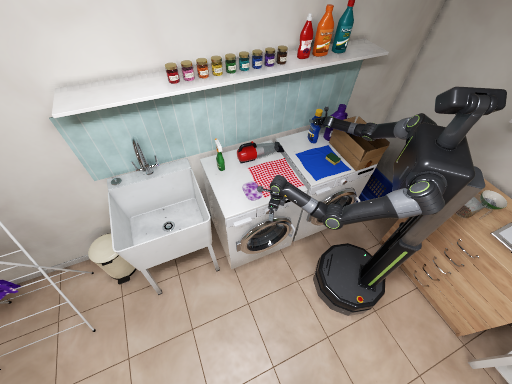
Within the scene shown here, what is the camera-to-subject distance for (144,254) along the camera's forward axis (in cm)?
148.8

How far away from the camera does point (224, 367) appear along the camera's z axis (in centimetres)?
174.4

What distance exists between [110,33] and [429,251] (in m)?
2.431

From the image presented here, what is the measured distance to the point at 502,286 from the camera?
58.28 inches

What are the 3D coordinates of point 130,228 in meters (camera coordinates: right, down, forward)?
(-0.909, 0.264, 1.789)

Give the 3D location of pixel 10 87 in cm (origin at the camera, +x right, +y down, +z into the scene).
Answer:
(-112.4, -47.8, 113.1)

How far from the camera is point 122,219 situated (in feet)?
5.534

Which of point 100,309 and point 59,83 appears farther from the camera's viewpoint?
point 100,309

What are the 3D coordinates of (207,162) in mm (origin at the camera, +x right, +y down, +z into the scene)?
(-359, -218, 1828)

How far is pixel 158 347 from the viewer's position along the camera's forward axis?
1.809 meters

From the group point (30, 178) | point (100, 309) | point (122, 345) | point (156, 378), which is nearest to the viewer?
point (30, 178)

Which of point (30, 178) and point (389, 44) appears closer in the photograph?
point (30, 178)

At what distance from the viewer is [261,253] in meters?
2.189

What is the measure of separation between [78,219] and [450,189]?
7.444 feet

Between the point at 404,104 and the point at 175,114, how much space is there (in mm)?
2055

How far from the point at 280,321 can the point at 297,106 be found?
168.5 cm

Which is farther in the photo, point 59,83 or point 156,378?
point 156,378

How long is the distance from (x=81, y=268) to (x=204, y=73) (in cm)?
200.4

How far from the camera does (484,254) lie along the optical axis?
1520 millimetres

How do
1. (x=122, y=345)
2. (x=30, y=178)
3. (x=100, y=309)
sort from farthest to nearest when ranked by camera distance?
(x=100, y=309)
(x=122, y=345)
(x=30, y=178)

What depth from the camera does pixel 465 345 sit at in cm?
187.0

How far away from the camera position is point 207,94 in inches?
60.60

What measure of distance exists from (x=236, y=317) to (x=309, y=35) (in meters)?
2.004
